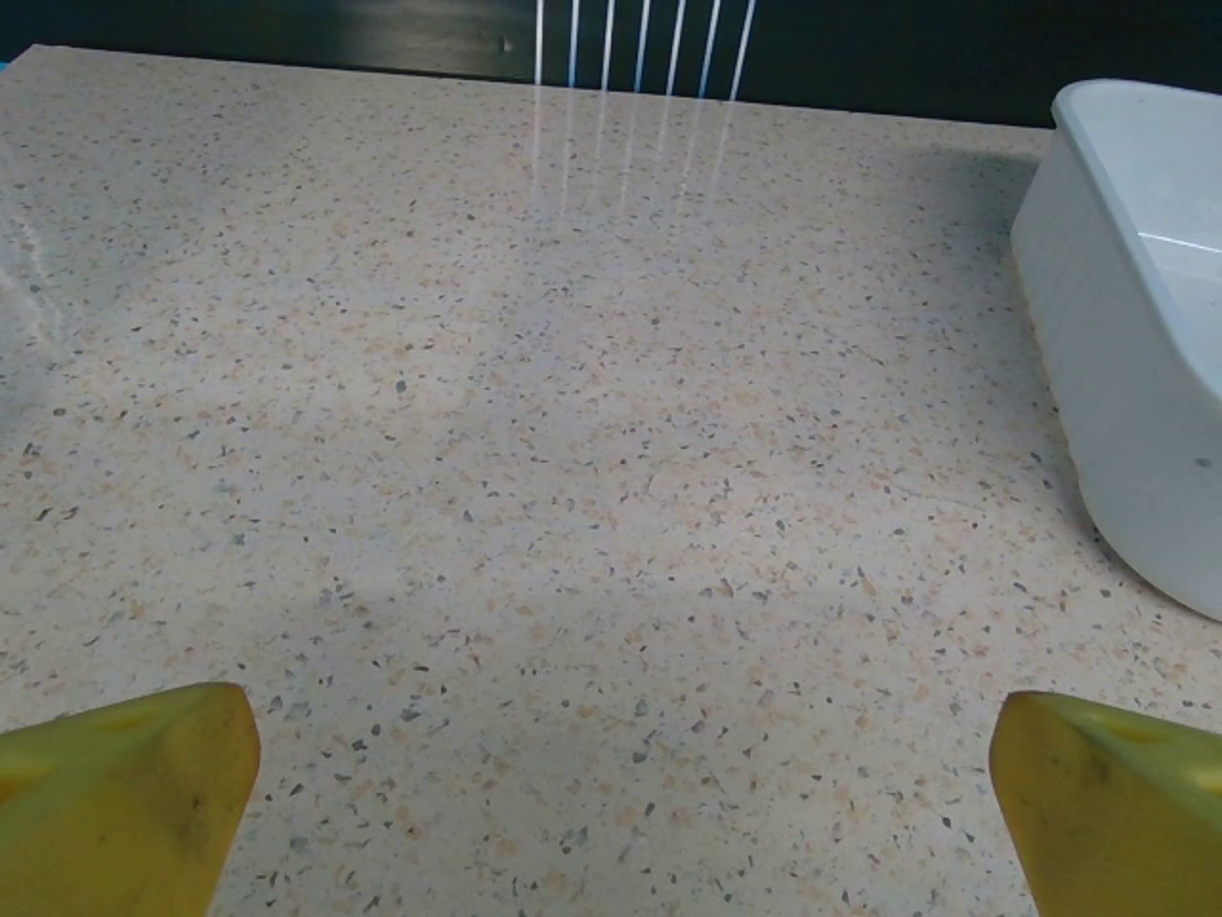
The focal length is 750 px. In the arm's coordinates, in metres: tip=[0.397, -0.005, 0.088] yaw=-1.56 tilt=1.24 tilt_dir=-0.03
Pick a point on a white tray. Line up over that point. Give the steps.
White tray: pixel (1117, 228)
Spot straight below the gripper: (577, 893)
Error right in the image ≈ 0.150 m
Error up in the image ≈ 0.165 m
Image right, in the arm's axes = (cos(yaw), sin(yaw)) = (cos(-1.56), sin(-1.56)) = (0.011, -1.000)
Image up, in the arm's axes = (-sin(yaw), cos(yaw)) = (1.000, 0.011)
Move = error right × image right + error up × image up = 0.150 × (0.011, -1.000) + 0.165 × (1.000, 0.011) = (0.167, -0.148) m
Target = tip + move = (0.397, -0.005) + (0.167, -0.148) = (0.564, -0.153) m
Distance to move = √(0.167² + (-0.148)²) = 0.223 m
Already lined up (within 0.02 m)? 0.223 ≥ 0.02, so no
